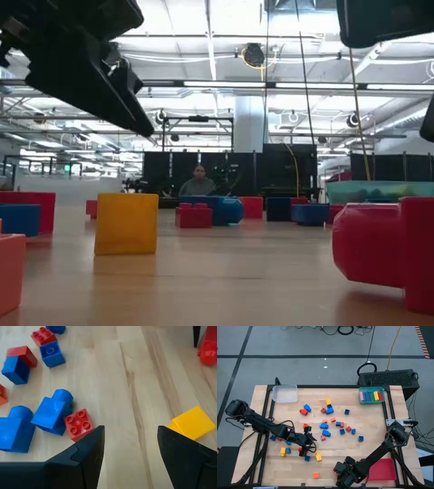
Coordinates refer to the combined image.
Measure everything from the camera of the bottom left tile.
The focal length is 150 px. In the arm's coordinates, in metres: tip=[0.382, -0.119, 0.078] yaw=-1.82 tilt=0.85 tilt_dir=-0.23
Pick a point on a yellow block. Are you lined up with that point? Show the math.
Yellow block: pixel (192, 422)
Spot straight below the gripper: (127, 457)
Offset right in the picture ~ 0.074 m
Offset up in the picture ~ 0.031 m
Picture right, in the arm's axes = (cos(yaw), sin(yaw)) = (cos(-1.82), sin(-1.82)) = (-0.247, -0.969)
Picture up, in the arm's axes = (-sin(yaw), cos(yaw)) = (0.969, -0.247)
Move = offset right * picture right + offset up * picture up = 0.074 * (-0.247, -0.969) + 0.031 * (0.969, -0.247) = (0.012, -0.079) m
Goal = tip + move = (0.382, -0.119) + (0.012, -0.079) = (0.394, -0.198) m
Length of the move = sqrt(0.012**2 + (-0.079)**2) = 0.080 m
Lined up (within 0.02 m)? 0.080 >= 0.02, so no
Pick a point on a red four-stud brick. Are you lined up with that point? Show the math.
Red four-stud brick: pixel (78, 423)
Spot straight below the gripper: (127, 457)
Offset right in the picture ~ -0.061 m
Offset up in the picture ~ 0.037 m
Picture right, in the arm's axes = (cos(yaw), sin(yaw)) = (cos(-1.82), sin(-1.82)) = (-0.247, -0.969)
Picture up, in the arm's axes = (-sin(yaw), cos(yaw)) = (0.969, -0.247)
Move = offset right * picture right + offset up * picture up = -0.061 * (-0.247, -0.969) + 0.037 * (0.969, -0.247) = (0.051, 0.050) m
Goal = tip + move = (0.382, -0.119) + (0.051, 0.050) = (0.433, -0.069) m
Length of the move = sqrt(0.051**2 + 0.050**2) = 0.071 m
Lined up (within 0.02 m)? 0.071 >= 0.02, so no
